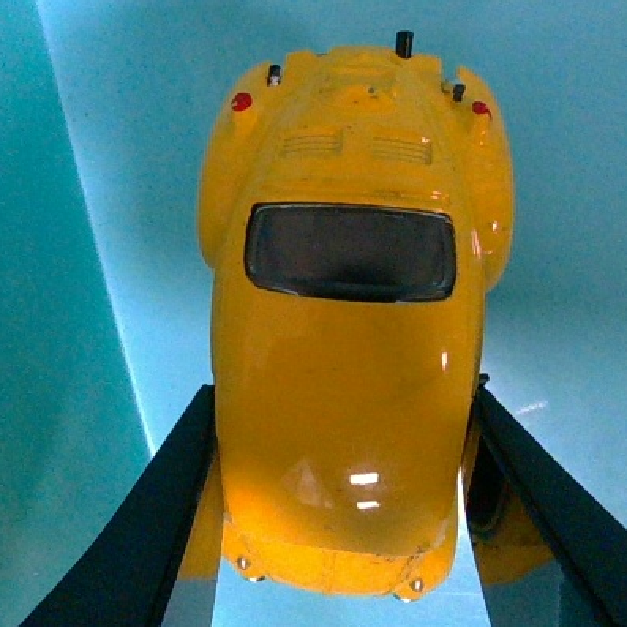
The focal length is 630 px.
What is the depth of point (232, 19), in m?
0.126
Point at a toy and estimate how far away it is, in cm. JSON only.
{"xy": [357, 196], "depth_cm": 8.0}
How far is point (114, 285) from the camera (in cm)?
14.3
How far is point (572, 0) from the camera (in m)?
0.113
